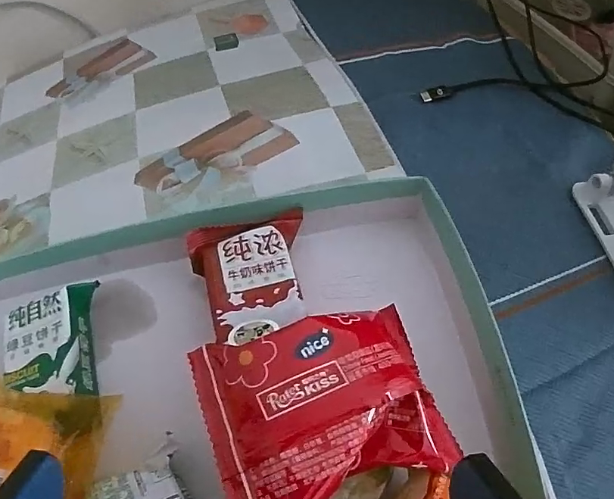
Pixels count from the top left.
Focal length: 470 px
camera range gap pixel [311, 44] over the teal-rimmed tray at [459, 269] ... 15 cm.
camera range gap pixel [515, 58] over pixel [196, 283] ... 12 cm.
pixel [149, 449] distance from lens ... 18 cm.
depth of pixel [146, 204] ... 27 cm.
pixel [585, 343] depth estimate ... 21 cm.
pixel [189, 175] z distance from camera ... 28 cm.
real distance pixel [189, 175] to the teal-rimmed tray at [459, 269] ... 17 cm.
